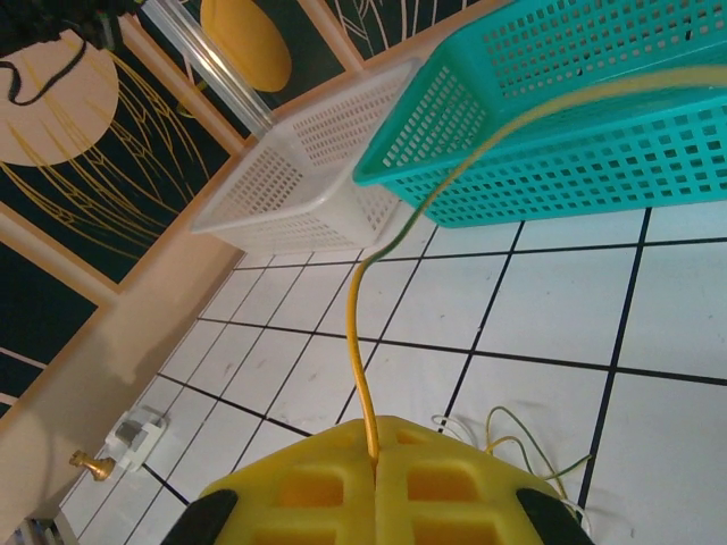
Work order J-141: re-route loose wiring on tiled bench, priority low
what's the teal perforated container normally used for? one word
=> storage
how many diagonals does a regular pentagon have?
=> A regular pentagon has five diagonals.
Taking the teal basket at (591, 136) as the closer one, how much farther is point (81, 27) in inches?
=> 3.9 inches more distance.
the depth at the point at (682, 329) in inches?
=> Close to 10.2 inches.
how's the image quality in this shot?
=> a bit soft and grainy
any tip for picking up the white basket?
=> grip it by the rim
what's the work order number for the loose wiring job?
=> J-141
